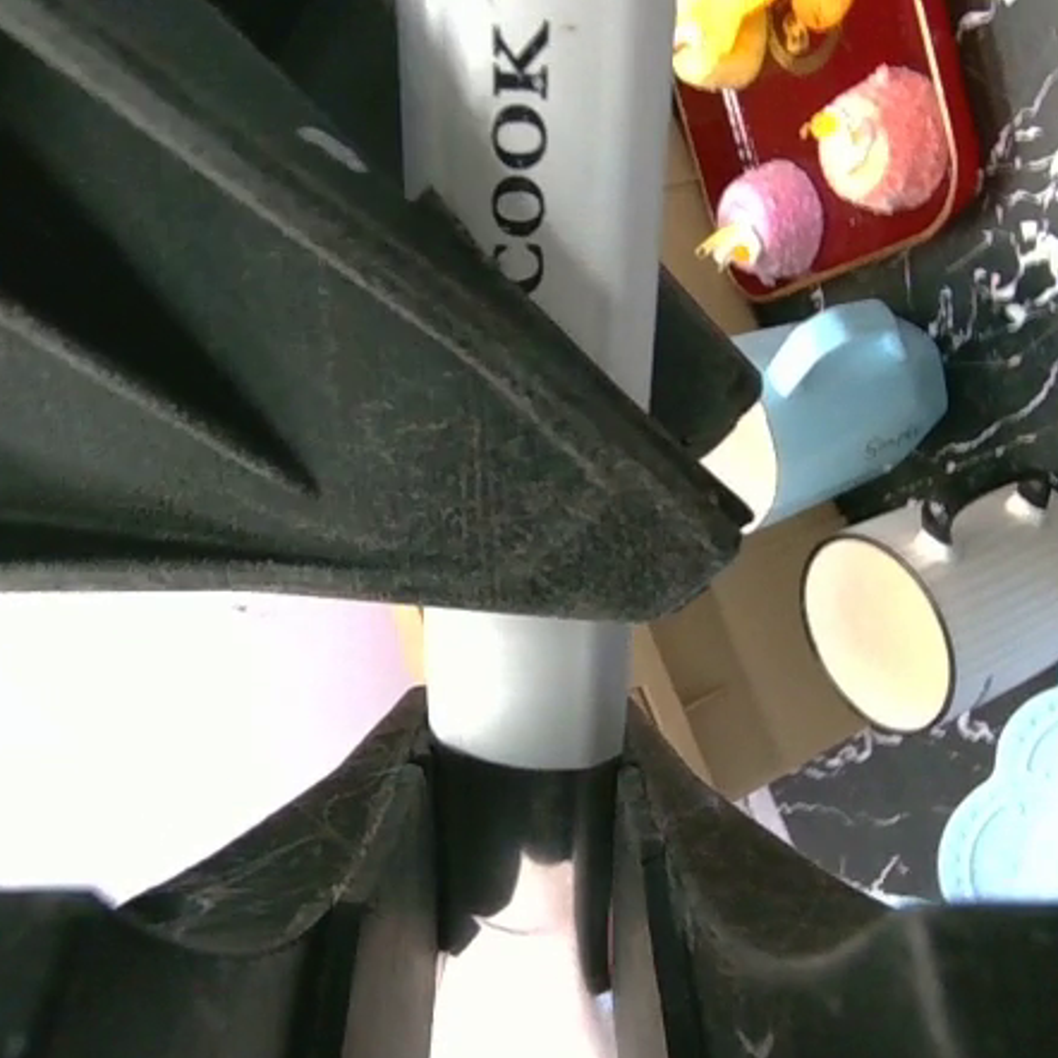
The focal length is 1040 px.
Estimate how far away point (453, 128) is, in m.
0.08
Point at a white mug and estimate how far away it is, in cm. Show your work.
Pixel: (956, 594)
Endpoints: (911, 505), (1004, 691)
Apparent size = √((1004 − 911)² + (691 − 505)²) = 208 px
Physical size ≈ 8.2 cm
Distance = focal length × physical size / apparent size = 1040 × 8.2 / 208 = 41.0 cm
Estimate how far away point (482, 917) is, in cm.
12.2
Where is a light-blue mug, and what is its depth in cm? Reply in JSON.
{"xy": [850, 405], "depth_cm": 43.0}
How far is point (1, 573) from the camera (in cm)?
9.2
